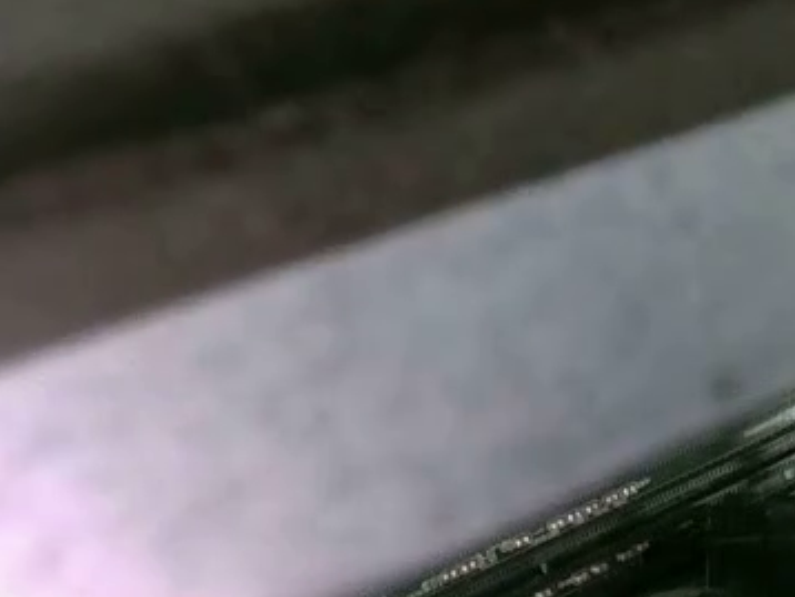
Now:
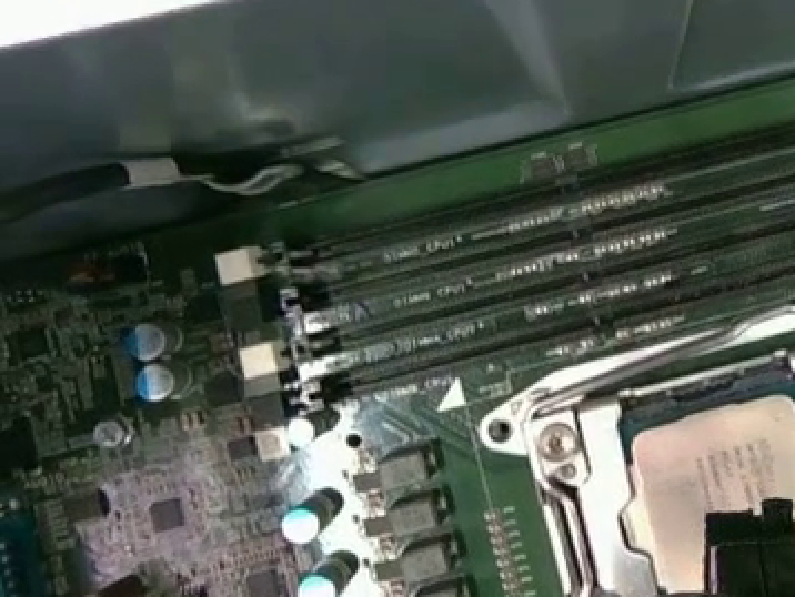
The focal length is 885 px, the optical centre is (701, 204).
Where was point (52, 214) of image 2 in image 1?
out of view
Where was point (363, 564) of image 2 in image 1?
out of view
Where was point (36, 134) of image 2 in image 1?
out of view
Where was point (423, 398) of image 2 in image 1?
out of view
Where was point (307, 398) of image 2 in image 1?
out of view
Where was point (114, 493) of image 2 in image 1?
out of view
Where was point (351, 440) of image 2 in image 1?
out of view
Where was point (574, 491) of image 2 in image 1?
out of view
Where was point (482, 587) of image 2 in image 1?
out of view
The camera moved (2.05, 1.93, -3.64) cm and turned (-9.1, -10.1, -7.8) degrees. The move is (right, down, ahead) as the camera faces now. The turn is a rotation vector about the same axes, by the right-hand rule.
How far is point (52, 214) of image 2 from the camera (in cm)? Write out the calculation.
In image 1: out of view, so can't triangulate
Estimated depth ≈ 15.8 cm
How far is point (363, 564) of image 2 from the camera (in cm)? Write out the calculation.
In image 1: out of view, so can't triangulate
Estimated depth ≈ 19.6 cm
